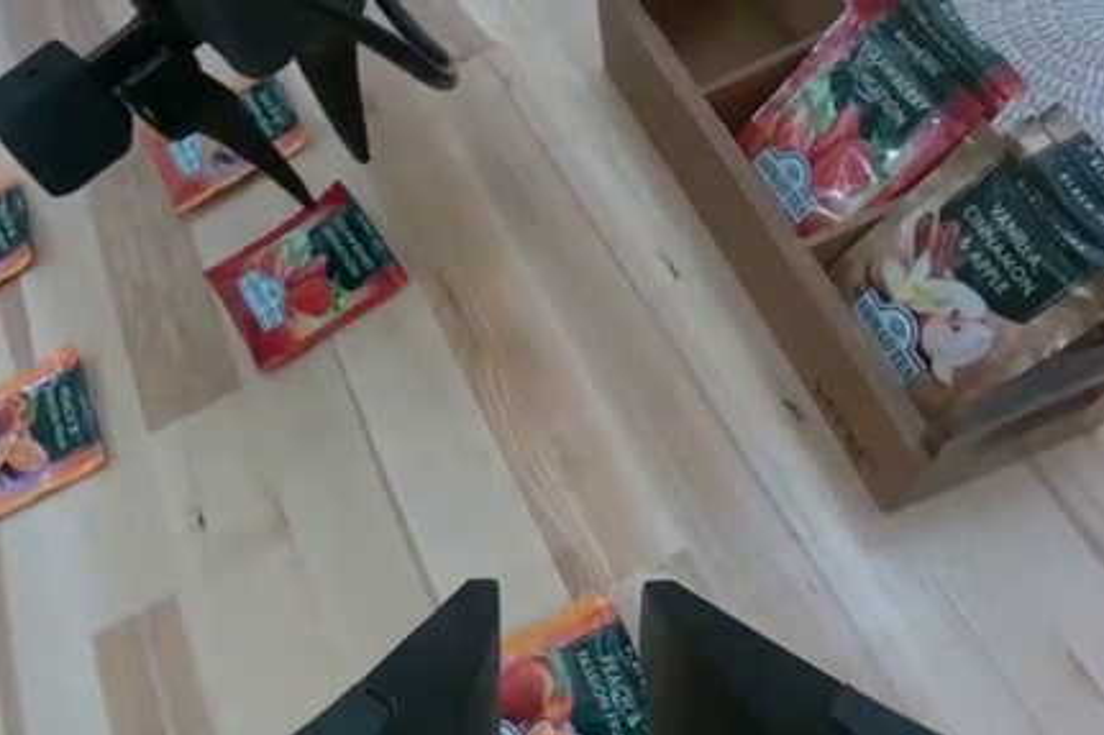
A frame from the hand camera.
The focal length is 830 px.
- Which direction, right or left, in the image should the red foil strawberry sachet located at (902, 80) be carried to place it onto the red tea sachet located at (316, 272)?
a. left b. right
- a.
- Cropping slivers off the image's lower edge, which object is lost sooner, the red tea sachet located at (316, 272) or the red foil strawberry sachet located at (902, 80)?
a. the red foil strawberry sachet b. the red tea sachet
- b.
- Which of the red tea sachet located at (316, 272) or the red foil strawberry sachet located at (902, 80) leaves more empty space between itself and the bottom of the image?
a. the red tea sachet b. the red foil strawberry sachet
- b.
